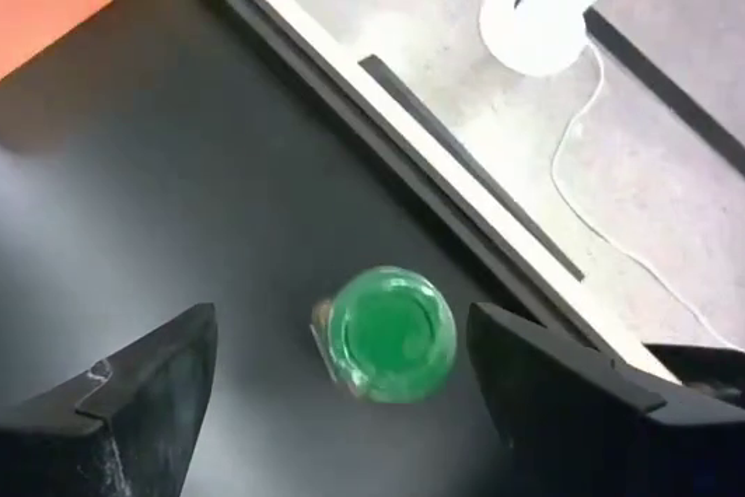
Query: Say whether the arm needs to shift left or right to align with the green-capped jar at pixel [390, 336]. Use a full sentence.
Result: The lateral correction needed for the green-capped jar at pixel [390, 336] is to the right.
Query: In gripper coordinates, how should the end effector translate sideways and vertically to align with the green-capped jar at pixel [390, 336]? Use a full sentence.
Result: To center the green-capped jar at pixel [390, 336] on the tool axis, the gripper moves 1.8 cm right and 3.0 cm down.
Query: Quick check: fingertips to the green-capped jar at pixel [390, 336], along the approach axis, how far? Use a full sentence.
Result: To be level with the green-capped jar at pixel [390, 336], the gripper must still advance 4.5 cm.
